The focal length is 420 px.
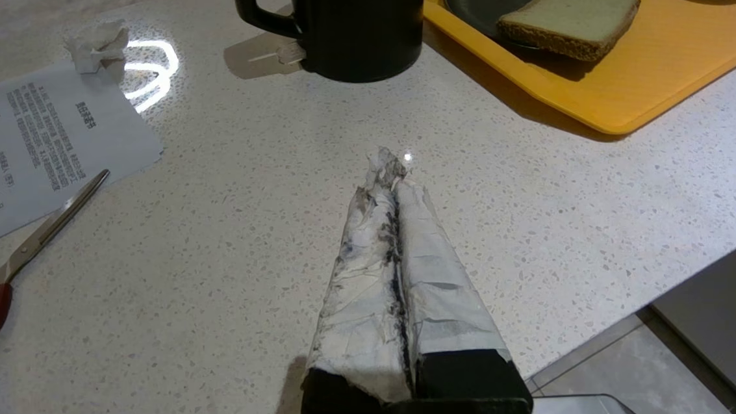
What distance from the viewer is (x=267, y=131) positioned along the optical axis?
1.364ft

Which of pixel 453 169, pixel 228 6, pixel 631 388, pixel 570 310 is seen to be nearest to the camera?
pixel 570 310

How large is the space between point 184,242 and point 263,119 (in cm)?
15.3

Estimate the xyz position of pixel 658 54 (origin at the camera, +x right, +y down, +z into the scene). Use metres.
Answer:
(0.309, -0.162, 0.470)

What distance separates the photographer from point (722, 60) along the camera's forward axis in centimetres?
45.8

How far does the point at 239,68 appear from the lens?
1.586 ft

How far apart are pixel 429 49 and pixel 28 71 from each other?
19.02 inches

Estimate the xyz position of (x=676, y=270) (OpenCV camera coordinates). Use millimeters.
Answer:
(220, 46, 312)

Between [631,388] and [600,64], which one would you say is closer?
[600,64]

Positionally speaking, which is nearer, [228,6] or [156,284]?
[156,284]

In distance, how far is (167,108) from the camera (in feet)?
1.462

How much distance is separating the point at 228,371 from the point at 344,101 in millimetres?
281

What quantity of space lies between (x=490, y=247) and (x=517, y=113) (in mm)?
161

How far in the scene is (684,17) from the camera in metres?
0.514

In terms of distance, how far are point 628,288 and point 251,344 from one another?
265mm

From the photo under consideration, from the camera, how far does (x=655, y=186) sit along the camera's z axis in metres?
0.358

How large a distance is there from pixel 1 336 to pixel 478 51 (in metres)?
0.480

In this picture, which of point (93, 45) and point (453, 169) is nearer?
point (453, 169)

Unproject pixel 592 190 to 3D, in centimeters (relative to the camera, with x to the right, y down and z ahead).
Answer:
(18.5, -1.3, 35.8)

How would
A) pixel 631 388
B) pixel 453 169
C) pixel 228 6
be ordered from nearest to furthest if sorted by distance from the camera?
pixel 453 169
pixel 228 6
pixel 631 388

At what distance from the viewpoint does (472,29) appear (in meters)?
0.463

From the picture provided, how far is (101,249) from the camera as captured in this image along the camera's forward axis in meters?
0.341

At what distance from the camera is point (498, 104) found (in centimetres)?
42.8
